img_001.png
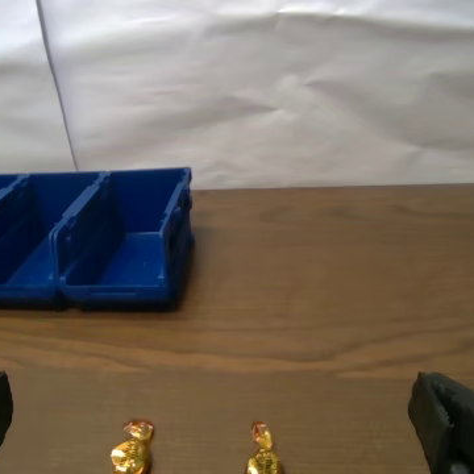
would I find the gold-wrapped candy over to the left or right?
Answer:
Left.
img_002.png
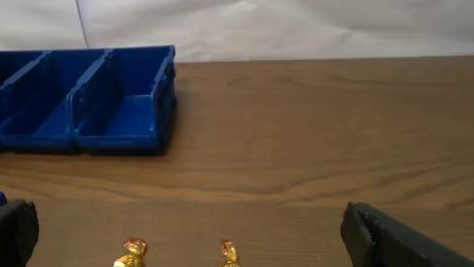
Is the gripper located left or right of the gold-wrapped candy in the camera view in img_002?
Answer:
Right.
